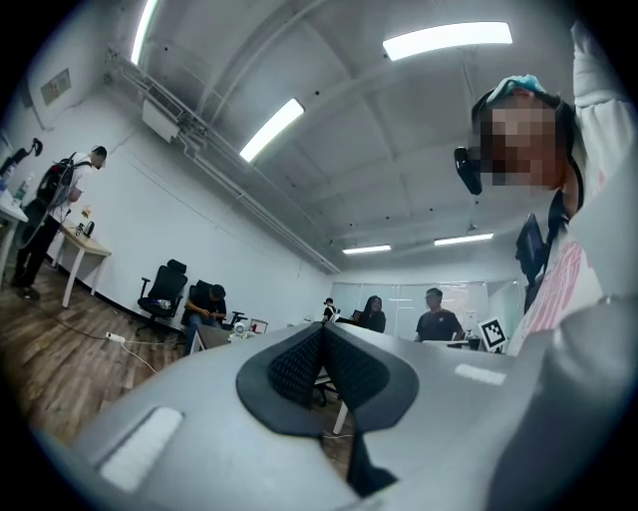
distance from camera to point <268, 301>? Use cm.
~341.9 cm
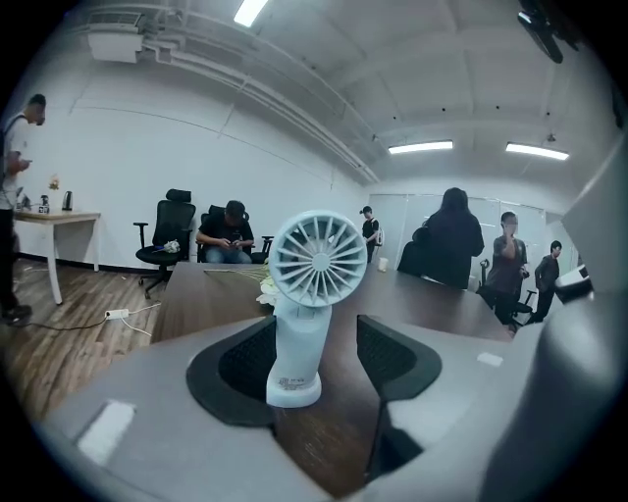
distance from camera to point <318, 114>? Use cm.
~250.1 cm
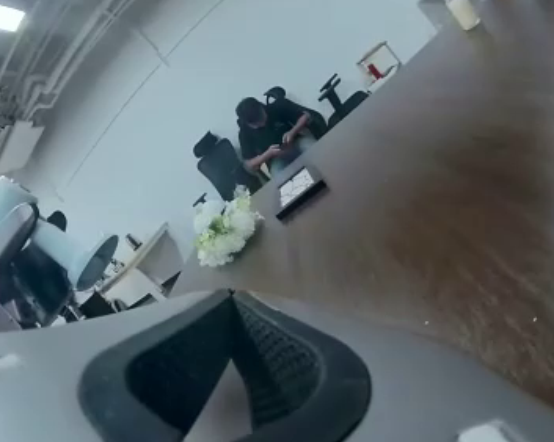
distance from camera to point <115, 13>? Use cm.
~142.1 cm
